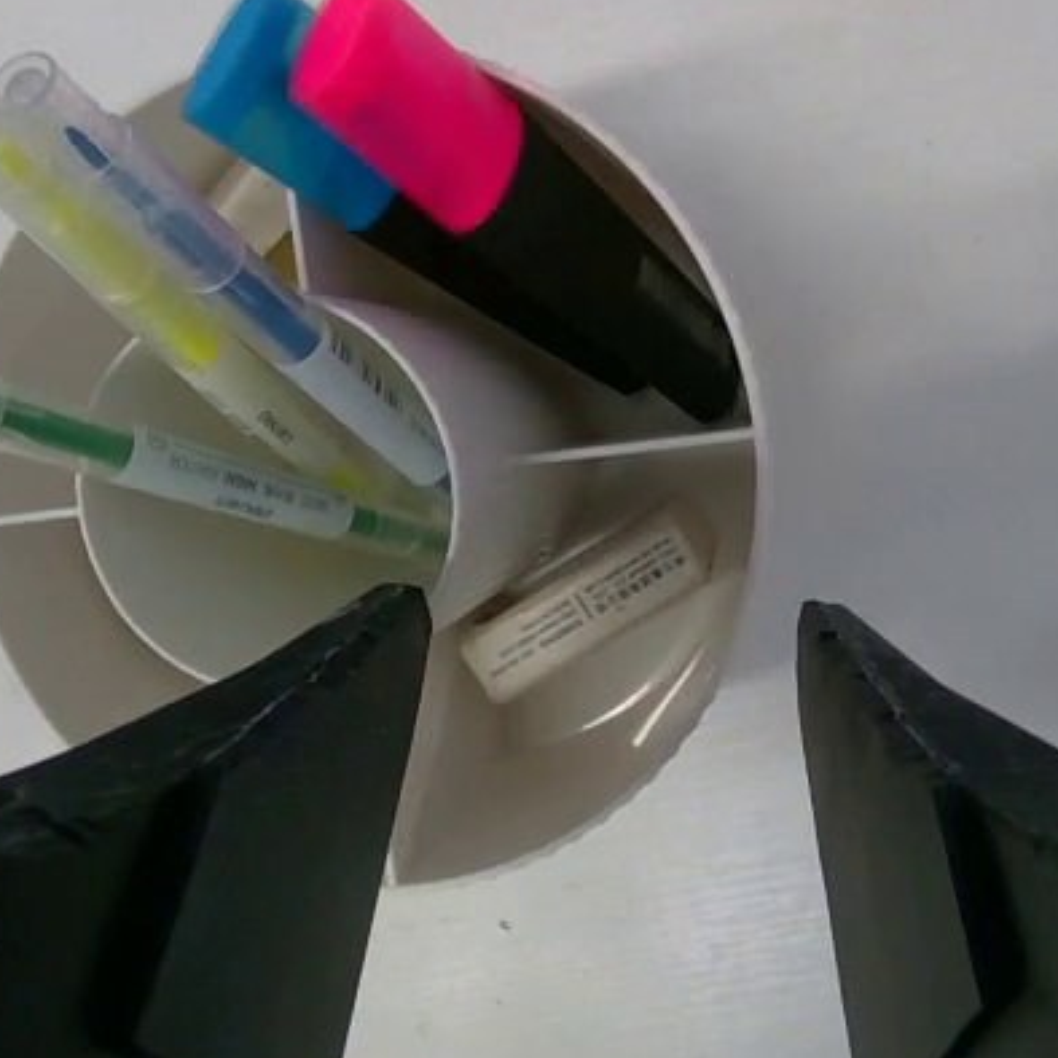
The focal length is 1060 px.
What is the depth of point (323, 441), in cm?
16.6
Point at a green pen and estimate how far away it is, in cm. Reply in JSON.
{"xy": [95, 447], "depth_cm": 14.8}
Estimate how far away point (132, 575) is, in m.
0.165
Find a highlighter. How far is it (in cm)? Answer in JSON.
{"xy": [374, 73], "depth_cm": 15.0}
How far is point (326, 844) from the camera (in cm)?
10.8
